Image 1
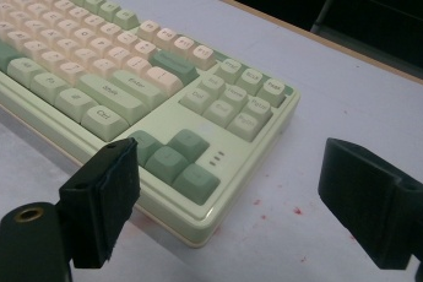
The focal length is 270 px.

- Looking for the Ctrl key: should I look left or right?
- Left
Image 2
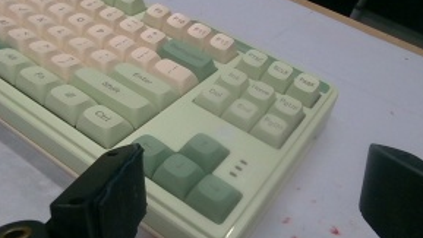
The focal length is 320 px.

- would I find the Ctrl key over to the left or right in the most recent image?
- Left
